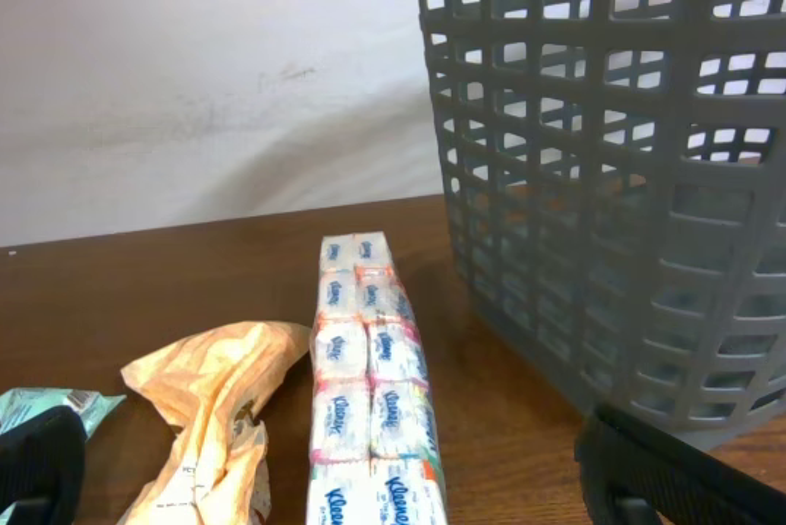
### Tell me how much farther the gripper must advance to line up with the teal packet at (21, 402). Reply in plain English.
About 164 mm.

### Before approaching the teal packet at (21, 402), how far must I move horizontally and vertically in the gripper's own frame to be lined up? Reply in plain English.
Shift 214 mm left and 144 mm down.

